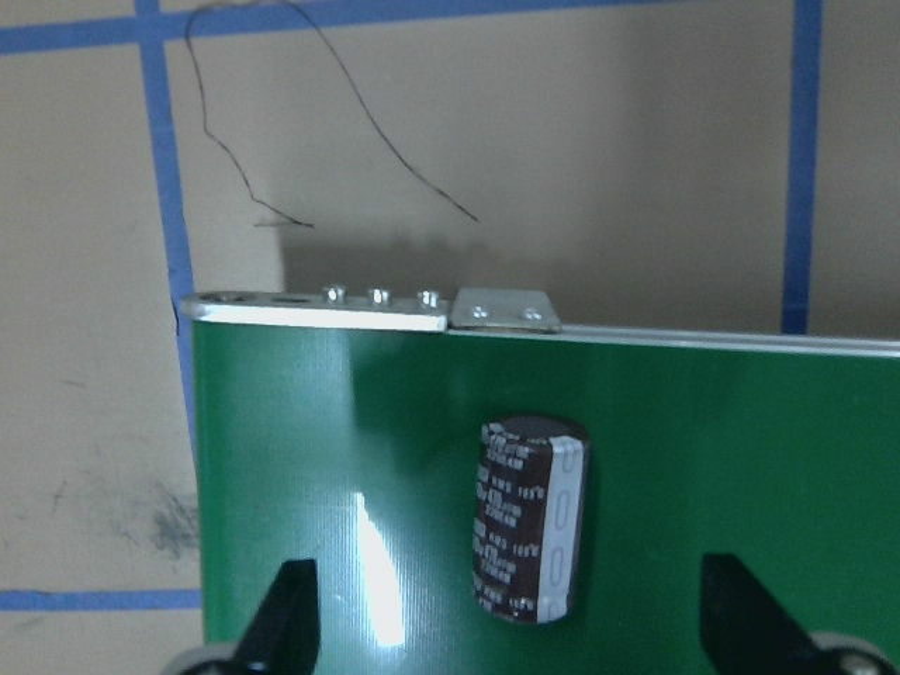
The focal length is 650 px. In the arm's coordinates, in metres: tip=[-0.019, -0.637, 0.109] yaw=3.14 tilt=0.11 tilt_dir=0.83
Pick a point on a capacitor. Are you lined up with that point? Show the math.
Capacitor: at (532, 464)
Spot straight below the gripper: (503, 512)
Offset right in the picture ≈ 0.008 m
Offset up in the picture ≈ 0.015 m
Picture right, in the arm's axes = (cos(yaw), sin(yaw)) = (cos(3.14), sin(3.14)) = (-1.000, 0.002)
Picture up, in the arm's axes = (-sin(yaw), cos(yaw)) = (-0.002, -1.000)
Move = offset right × picture right + offset up × picture up = 0.008 × (-1.000, 0.002) + 0.015 × (-0.002, -1.000) = (-0.008, -0.015) m
New position = tip + move = (-0.019, -0.637) + (-0.008, -0.015) = (-0.027, -0.652) m
Length of the move = √((-0.008)² + (-0.015)²) = 0.017 m
Lined up (within 0.02 m)? 0.017 < 0.02, so yes
